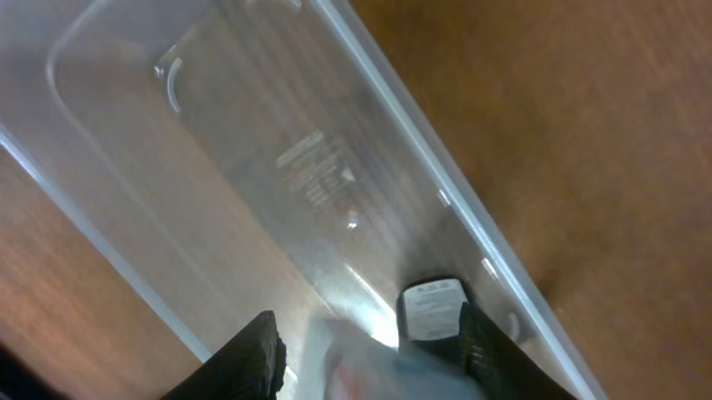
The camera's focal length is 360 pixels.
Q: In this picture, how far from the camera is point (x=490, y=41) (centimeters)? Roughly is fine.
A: ~20 cm
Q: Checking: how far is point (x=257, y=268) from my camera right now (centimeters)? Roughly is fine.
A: ~25 cm
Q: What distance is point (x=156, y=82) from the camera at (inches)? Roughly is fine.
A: ~9 in
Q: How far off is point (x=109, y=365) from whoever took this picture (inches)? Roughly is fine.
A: ~11 in
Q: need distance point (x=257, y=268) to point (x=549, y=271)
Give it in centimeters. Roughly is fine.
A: ~20 cm
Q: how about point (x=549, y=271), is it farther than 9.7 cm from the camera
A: yes
